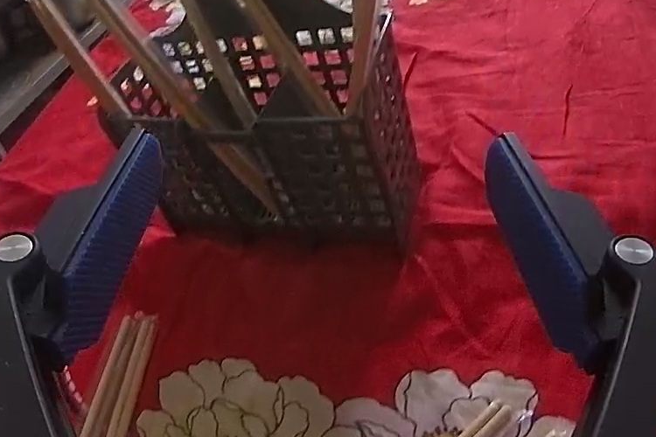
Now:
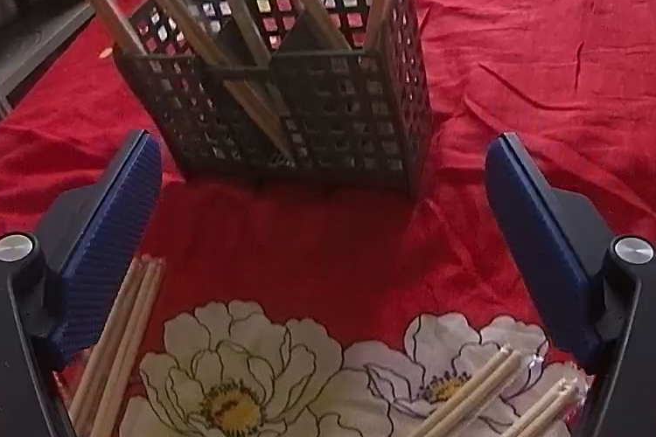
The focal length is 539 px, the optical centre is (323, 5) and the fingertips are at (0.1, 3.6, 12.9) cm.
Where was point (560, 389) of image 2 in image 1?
out of view
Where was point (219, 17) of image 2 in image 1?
[202, 75]
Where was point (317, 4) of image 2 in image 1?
[299, 64]
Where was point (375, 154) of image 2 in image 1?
[362, 211]
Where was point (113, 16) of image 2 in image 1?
[94, 76]
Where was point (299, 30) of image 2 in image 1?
[283, 92]
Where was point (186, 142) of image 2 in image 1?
[175, 198]
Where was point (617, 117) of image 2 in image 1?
[606, 165]
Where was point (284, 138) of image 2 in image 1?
[271, 197]
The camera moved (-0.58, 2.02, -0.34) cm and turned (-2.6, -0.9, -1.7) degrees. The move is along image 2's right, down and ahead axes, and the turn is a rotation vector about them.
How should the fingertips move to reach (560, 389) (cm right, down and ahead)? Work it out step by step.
In image 1: out of view, so can't triangulate
Estimated depth ~ 16.7 cm
Right of the camera ~ 10.0 cm
Down from the camera ~ 16.2 cm
From the fingertips = (right, down, depth) - fingertips = (10.0, 16.2, 16.7) - (0.1, 3.6, 12.9) = (9.9, 12.6, 3.8) cm
Is that point where the fingertips would close? no
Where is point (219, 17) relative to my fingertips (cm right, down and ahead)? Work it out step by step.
In image 1: (202, 75)
Lens distortion: small
Without the rotation = (202, 75) rotated by (2.6, 0.9, 1.7) degrees = (210, 47)
Disparity in y = 47 - 17 = 30 px
Pixels from centre = 47 - 5 = 42 px
Depth = (focal length * move down - pixels from centre * move ahead) / disparity = (539 * 2.02 - 42 * (-0.34)) / 30 = (1088.78 - (-14.28)) / 30 = 1103.06 / 30 = 36.8 cm
Right of the camera = (x - centre x) * depth / focal length = (219 - 323) * 36.8 / 539 = -7.1 cm
Down from the camera = (y - centre y) * depth / focal length = (17 - 5) * 36.8 / 539 = 0.8 cm
From the fingertips = (right, down, depth) - fingertips = (-7.1, 0.8, 36.8) - (0.1, 3.6, 12.9) = (-7.2, -2.8, 23.9) cm
Is that point where the fingertips would close? no
